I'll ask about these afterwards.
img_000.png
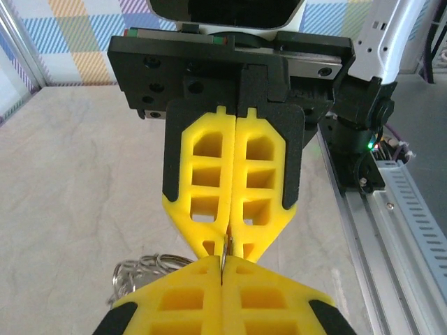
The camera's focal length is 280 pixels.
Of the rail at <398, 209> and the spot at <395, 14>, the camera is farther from the rail at <398, 209>.
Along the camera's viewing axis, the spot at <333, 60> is 12 cm out.
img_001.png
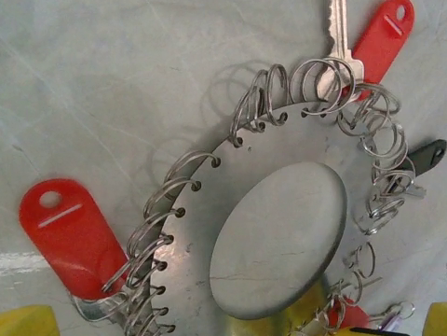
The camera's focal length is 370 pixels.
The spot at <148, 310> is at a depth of 15 cm.
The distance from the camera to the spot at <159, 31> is 12 cm.
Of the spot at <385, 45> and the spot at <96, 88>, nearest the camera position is the spot at <96, 88>.
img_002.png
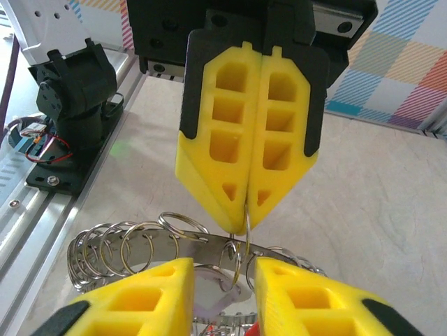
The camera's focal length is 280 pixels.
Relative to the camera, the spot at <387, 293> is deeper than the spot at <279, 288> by 29 cm.
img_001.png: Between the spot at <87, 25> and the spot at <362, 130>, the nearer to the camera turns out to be the spot at <87, 25>.
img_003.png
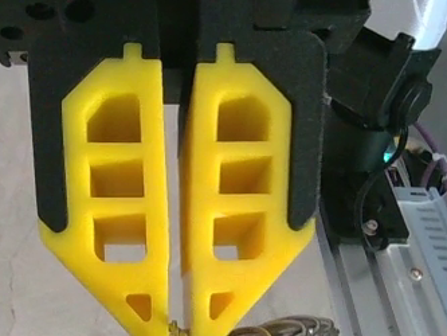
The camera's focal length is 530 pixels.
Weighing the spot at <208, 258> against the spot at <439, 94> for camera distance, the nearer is the spot at <208, 258>.
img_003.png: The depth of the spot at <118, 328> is 36 cm.
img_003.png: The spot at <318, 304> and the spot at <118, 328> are 15 cm apart.
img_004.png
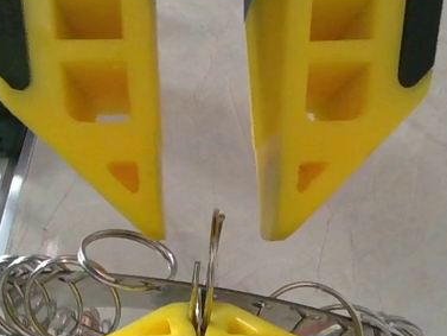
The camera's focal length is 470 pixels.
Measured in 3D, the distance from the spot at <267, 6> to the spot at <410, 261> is 29 cm.
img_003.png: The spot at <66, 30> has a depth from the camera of 10 cm.
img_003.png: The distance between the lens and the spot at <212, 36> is 10 cm.
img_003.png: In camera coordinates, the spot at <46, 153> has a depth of 10 cm.
